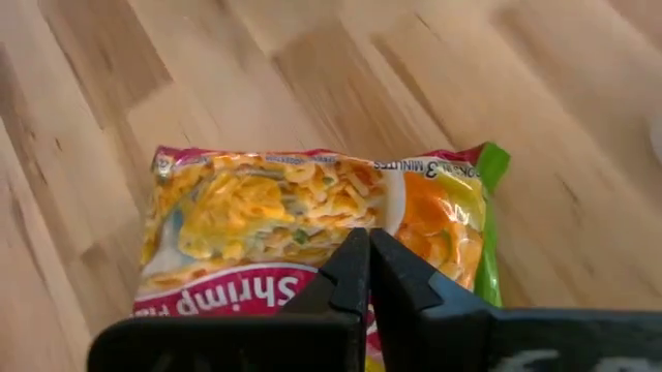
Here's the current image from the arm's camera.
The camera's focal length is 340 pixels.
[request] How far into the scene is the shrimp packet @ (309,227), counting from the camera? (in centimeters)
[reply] 11.4 centimeters
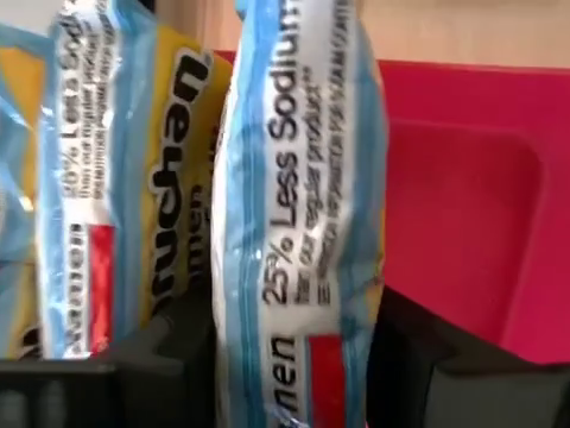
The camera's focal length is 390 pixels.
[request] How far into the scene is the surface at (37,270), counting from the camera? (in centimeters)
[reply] 8.0 centimeters
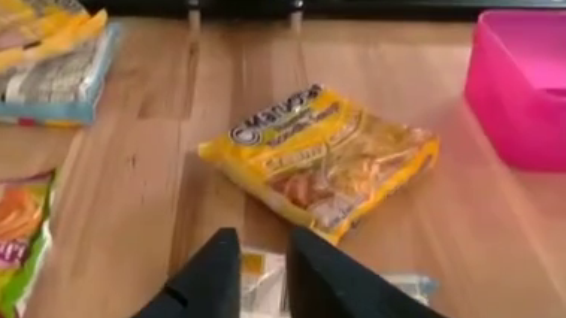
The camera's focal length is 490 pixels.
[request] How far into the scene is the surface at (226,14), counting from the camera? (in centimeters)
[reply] 51.7 centimeters
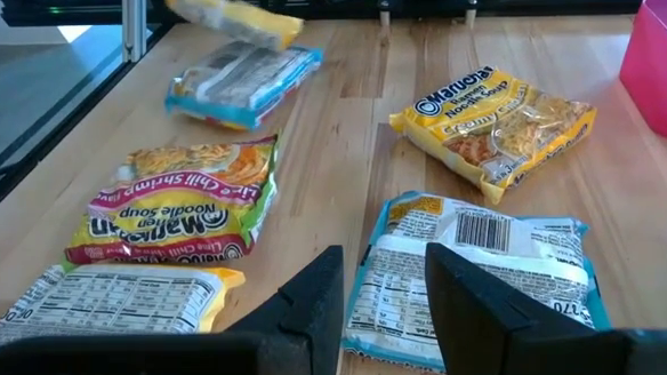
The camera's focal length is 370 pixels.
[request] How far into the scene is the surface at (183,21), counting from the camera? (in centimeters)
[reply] 55.2 centimeters
